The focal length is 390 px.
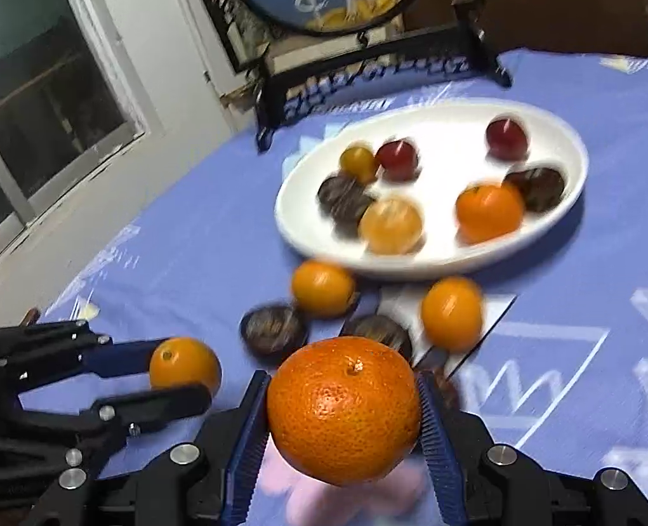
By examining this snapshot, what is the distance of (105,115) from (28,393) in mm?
1292

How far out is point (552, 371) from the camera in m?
0.17

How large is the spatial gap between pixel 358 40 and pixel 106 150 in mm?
1140

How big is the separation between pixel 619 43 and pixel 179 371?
1.33m

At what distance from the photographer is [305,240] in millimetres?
297

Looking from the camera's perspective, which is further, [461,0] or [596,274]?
[461,0]

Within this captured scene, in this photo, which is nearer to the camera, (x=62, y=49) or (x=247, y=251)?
(x=247, y=251)

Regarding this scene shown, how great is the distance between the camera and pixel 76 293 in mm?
414

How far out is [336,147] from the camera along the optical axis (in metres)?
0.39

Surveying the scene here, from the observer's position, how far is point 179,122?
139.6 centimetres

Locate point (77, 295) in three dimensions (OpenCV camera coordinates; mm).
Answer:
(-303, 36, 410)

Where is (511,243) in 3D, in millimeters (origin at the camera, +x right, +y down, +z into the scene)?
(104, -11, 201)

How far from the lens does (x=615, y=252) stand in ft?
0.67

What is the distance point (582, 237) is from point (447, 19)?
1.18 m

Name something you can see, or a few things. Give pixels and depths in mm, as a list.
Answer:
- bigger orange (345, 408): 95 mm

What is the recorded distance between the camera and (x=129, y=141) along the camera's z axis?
1.33m

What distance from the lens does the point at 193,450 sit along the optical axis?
75 millimetres

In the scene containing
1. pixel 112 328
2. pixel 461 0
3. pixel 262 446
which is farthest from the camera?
pixel 461 0
